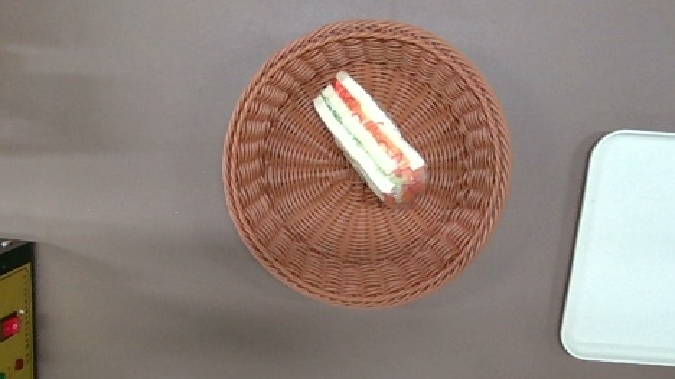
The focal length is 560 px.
Prompt: Would the sandwich slide through a gap that the basket at (286, 225) only barely fits through?
Response: yes

Prompt: Could the robot's hand less easily wrap fully around the sandwich than around the basket at (286, 225)?
Response: no

